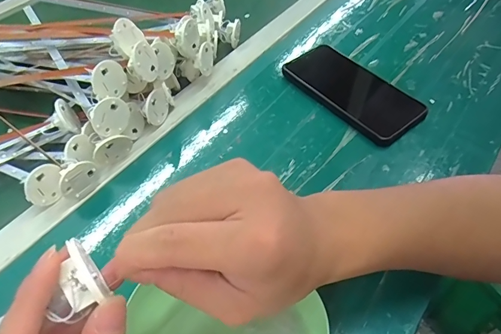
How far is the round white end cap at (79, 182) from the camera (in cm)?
35.2
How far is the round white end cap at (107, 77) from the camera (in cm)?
36.8
